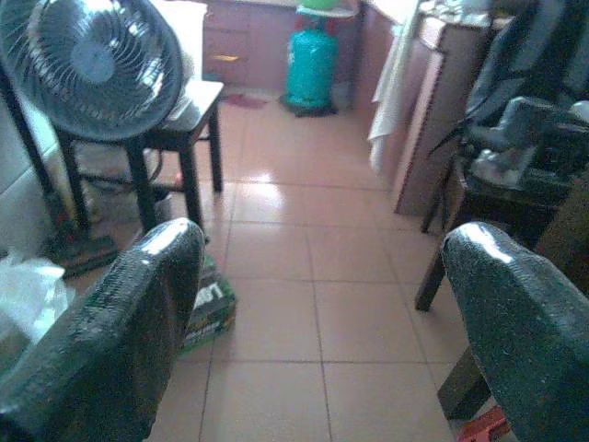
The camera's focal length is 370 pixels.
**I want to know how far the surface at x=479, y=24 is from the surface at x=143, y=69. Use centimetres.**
94.4 centimeters

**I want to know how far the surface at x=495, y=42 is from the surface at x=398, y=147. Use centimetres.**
47.3 centimeters

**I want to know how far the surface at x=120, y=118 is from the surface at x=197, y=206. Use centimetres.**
48.1 centimeters

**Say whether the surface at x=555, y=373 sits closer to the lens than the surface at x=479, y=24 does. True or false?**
True

